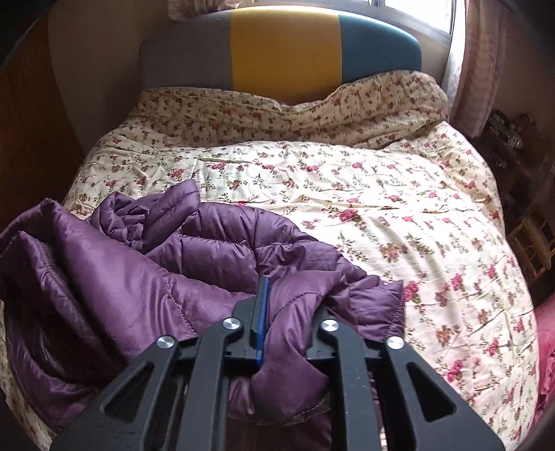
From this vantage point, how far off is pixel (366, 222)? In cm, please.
It's 25.3 cm away.
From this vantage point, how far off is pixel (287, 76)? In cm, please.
It's 57.6 cm away.
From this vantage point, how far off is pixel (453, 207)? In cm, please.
It's 31.2 cm away.
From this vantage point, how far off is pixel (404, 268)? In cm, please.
It's 21.7 cm away.
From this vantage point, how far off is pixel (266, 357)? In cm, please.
It's 7.2 cm away.
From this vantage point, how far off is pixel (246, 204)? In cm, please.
It's 33.1 cm away.
